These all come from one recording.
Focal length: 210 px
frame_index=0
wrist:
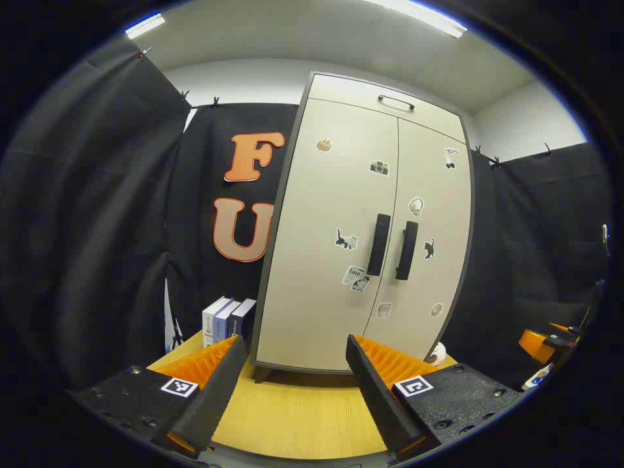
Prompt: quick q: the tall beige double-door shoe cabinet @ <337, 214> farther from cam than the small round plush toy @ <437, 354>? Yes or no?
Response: no

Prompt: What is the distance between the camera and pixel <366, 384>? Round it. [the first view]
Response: approximately 3 in

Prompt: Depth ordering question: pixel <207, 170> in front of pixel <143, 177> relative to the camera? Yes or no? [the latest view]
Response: no

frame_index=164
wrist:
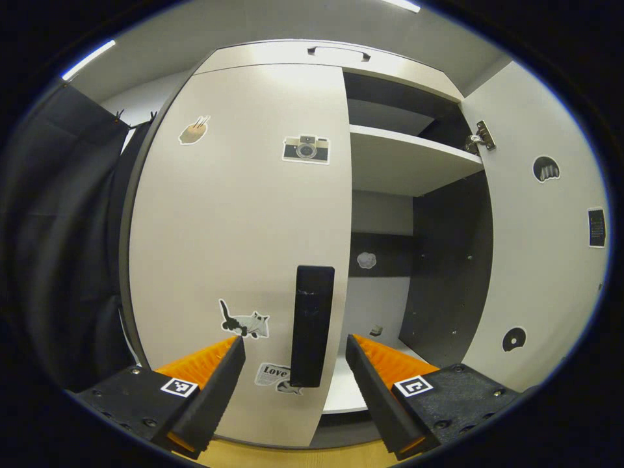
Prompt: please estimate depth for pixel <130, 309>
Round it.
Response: approximately 7 in

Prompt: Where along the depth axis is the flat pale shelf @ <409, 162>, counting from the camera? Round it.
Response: approximately 12 in

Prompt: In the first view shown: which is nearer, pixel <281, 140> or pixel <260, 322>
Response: pixel <260, 322>

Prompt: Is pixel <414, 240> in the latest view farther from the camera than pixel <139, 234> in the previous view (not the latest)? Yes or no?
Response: no

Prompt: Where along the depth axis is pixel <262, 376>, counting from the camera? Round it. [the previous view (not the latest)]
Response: approximately 20 in

